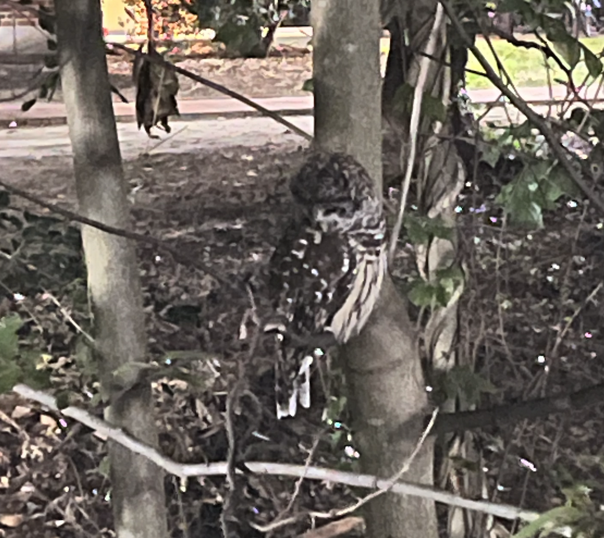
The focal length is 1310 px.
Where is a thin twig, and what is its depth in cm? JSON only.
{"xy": [398, 474], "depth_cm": 204.3}
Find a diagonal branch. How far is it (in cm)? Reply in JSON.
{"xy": [275, 468], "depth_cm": 202.4}
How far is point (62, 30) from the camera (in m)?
2.18
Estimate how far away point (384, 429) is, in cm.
222.3
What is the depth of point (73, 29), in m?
2.16
